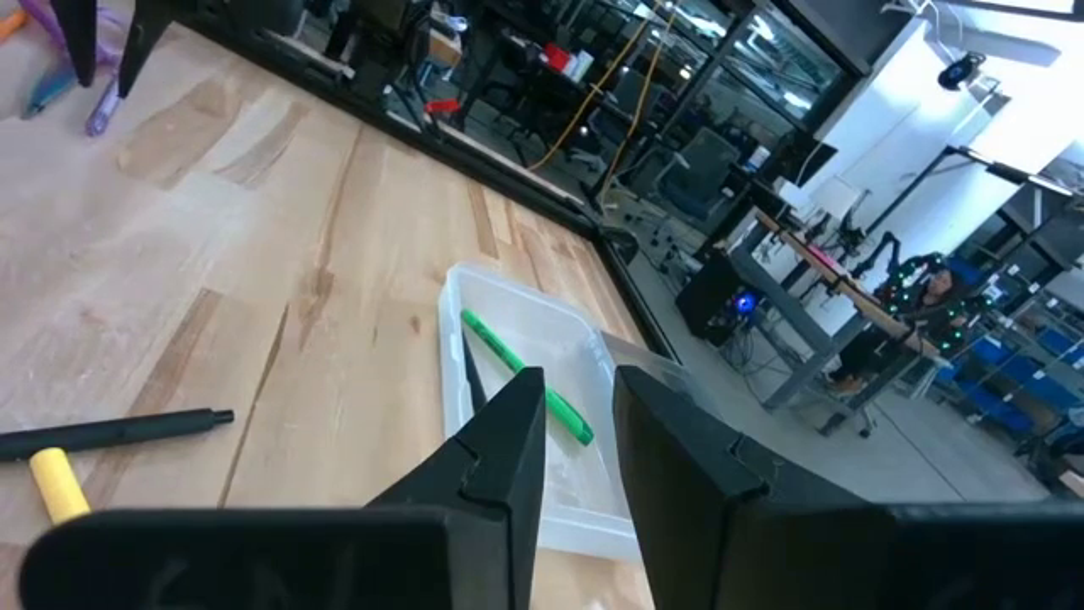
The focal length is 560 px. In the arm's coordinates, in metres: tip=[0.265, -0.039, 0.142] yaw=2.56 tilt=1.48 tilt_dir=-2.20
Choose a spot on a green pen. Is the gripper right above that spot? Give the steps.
Green pen: at (563, 409)
Going straight down, the gripper lands: below the picture
Gap right in the picture ≈ 0.088 m
Gap up in the picture ≈ 0.219 m
Picture right, in the arm's axes = (cos(yaw), sin(yaw)) = (cos(2.56), sin(2.56)) = (-0.836, 0.549)
Picture up, in the arm's axes = (-sin(yaw), cos(yaw)) = (-0.549, -0.836)
Move = gap right × picture right + gap up × picture up = 0.088 × (-0.836, 0.549) + 0.219 × (-0.549, -0.836) = (-0.194, -0.135) m
Target = tip + move = (0.265, -0.039) + (-0.194, -0.135) = (0.071, -0.174) m
Distance to move = √((-0.194)² + (-0.135)²) = 0.236 m
Lined up (within 0.02 m)? 0.236 ≥ 0.02, so no
